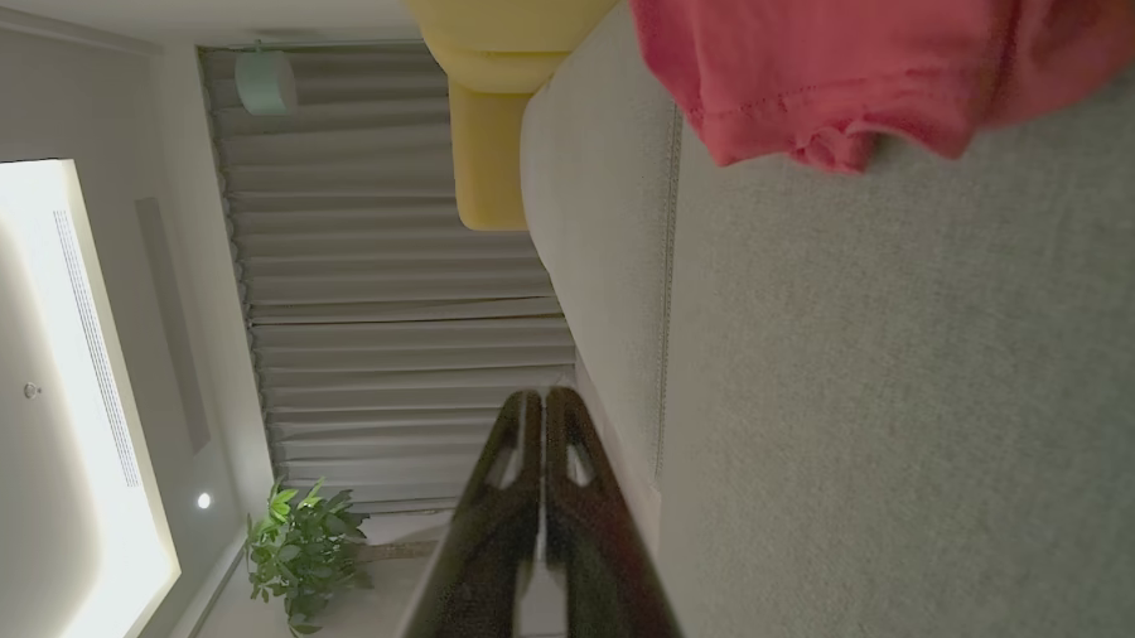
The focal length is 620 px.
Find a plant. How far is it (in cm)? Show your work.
Position in the image: (303, 541)
Edges: (253, 596), (355, 512)
Apparent size = √((355 − 253)² + (596 − 512)²) = 132 px
Physical size ≈ 69.4 cm
Distance = focal length × physical size ÷ apparent size = 620 × 69.4 ÷ 132 = 326.0 cm
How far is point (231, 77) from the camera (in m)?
3.320
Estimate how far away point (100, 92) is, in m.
2.870
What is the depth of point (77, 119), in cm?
271.9
